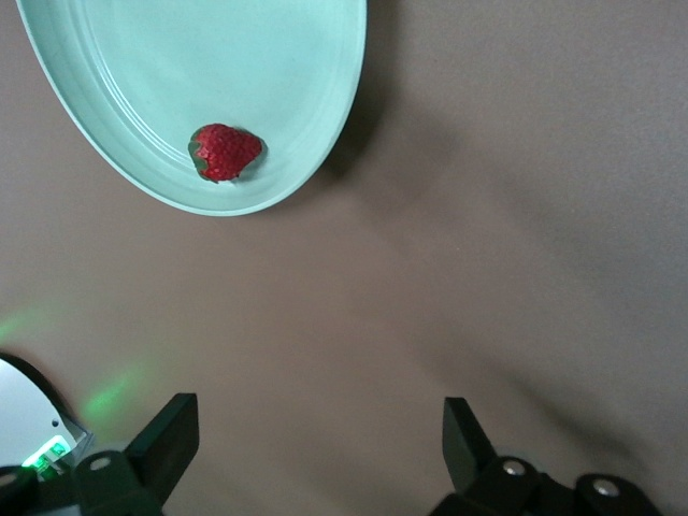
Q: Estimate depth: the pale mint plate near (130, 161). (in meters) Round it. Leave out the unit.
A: 0.25
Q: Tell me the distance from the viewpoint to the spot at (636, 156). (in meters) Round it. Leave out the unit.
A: 0.18
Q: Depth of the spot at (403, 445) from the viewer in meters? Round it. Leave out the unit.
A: 0.32
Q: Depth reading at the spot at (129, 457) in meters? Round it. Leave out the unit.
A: 0.11
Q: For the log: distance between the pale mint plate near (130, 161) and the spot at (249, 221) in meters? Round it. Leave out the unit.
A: 0.08
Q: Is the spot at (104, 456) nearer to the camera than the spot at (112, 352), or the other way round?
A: spot at (104, 456)
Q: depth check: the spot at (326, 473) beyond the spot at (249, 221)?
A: yep
